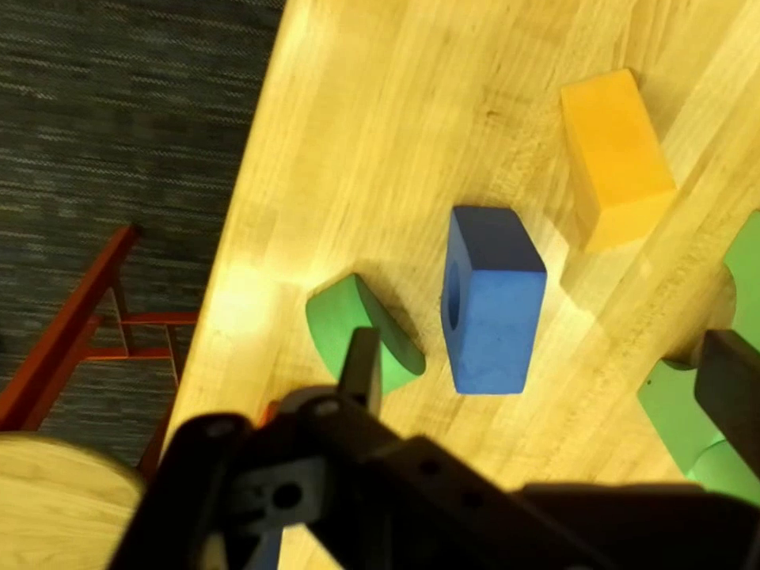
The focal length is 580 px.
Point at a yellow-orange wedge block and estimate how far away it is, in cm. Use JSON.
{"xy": [622, 176], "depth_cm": 28.5}
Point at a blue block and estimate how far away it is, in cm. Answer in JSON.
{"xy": [495, 274], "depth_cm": 26.7}
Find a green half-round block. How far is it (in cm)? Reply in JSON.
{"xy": [344, 307], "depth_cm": 33.3}
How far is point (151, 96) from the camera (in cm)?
119.8
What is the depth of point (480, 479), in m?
0.088
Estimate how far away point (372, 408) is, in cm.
13.2
